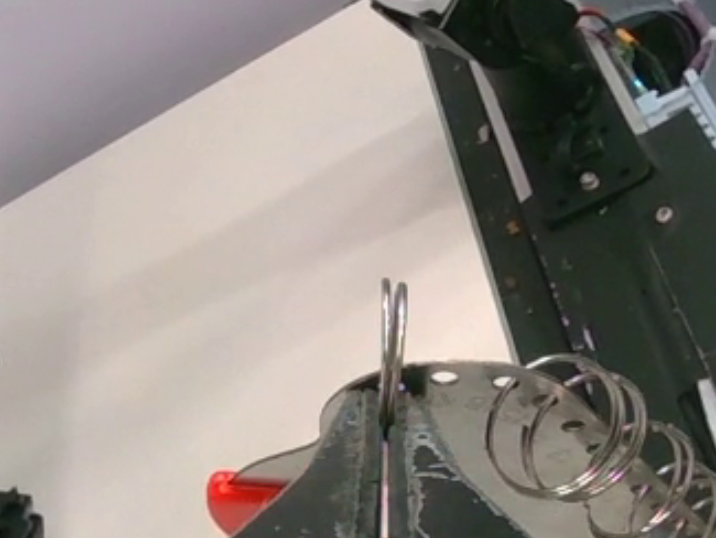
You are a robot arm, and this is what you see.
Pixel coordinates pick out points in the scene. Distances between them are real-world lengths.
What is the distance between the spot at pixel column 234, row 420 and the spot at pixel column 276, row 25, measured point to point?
0.439 m
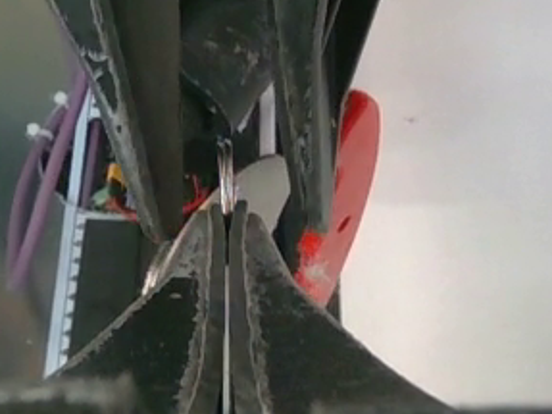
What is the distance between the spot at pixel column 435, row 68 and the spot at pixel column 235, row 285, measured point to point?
0.467 m
